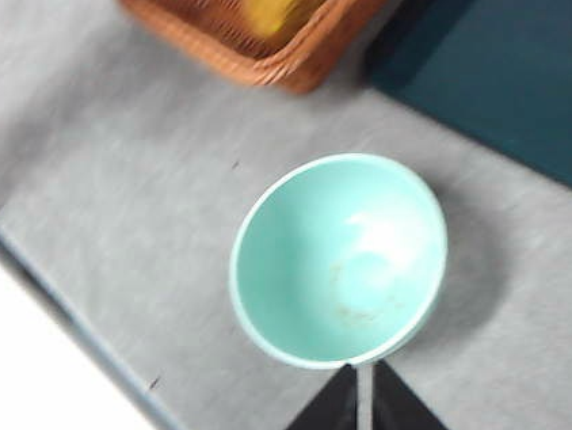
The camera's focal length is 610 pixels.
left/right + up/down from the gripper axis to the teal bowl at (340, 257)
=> left by 0.5 inches, down by 3.0 inches
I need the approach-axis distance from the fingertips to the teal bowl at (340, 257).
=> 9.4 inches
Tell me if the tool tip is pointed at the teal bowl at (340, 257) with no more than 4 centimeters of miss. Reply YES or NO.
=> NO
